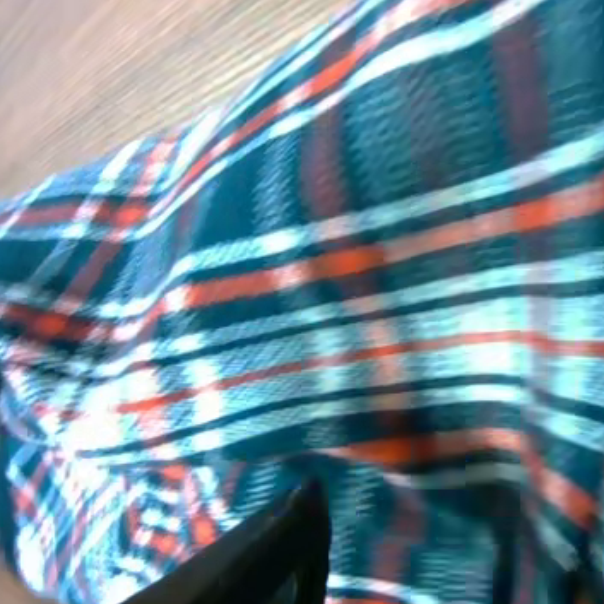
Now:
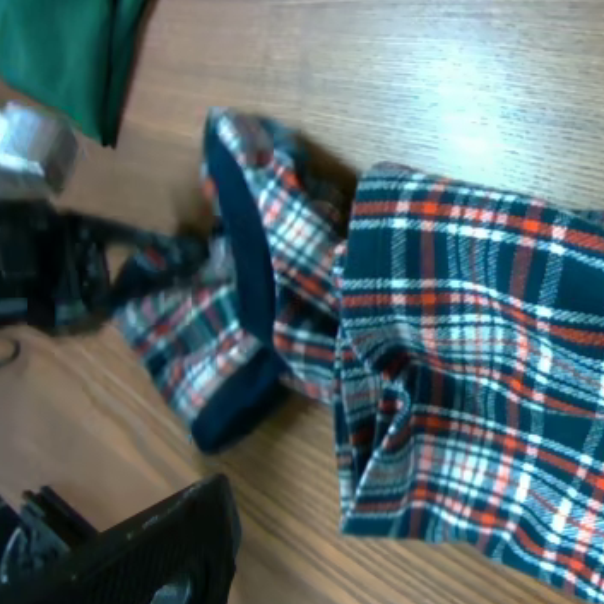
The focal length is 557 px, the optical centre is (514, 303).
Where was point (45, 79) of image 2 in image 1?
out of view
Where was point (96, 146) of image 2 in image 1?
out of view
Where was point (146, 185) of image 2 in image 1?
out of view
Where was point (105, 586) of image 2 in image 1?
on the gripper
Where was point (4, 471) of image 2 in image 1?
out of view
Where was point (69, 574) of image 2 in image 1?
on the gripper
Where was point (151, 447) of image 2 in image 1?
out of view
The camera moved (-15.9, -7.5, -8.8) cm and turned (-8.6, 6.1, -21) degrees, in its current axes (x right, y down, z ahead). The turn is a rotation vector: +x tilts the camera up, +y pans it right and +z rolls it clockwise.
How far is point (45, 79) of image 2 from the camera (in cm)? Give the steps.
In image 1: out of view, so can't triangulate
Depth by eye ≈ 43.1 cm
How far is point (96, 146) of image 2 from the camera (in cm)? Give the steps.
In image 1: out of view, so can't triangulate
Depth by eye ≈ 46.6 cm
